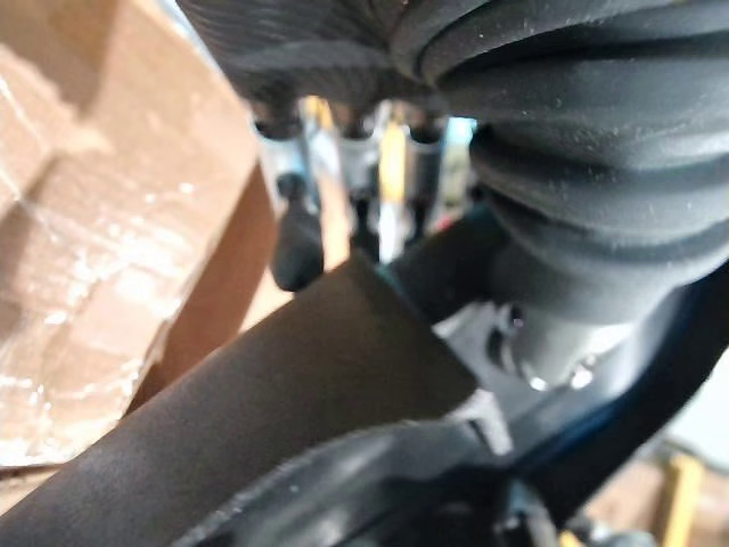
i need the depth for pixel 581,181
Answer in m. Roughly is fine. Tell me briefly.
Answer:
In this image, the depth of pixel 581,181 is roughly 0.06 m.
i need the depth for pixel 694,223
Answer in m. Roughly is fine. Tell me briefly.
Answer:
In this image, the depth of pixel 694,223 is roughly 0.06 m.
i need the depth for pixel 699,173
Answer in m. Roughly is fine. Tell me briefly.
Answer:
In this image, the depth of pixel 699,173 is roughly 0.06 m.
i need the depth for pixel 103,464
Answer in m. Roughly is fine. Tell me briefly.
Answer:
In this image, the depth of pixel 103,464 is roughly 0.08 m.
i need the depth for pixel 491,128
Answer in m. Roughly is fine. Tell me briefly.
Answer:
In this image, the depth of pixel 491,128 is roughly 0.07 m.
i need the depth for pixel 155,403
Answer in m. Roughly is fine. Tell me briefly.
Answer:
In this image, the depth of pixel 155,403 is roughly 0.09 m.
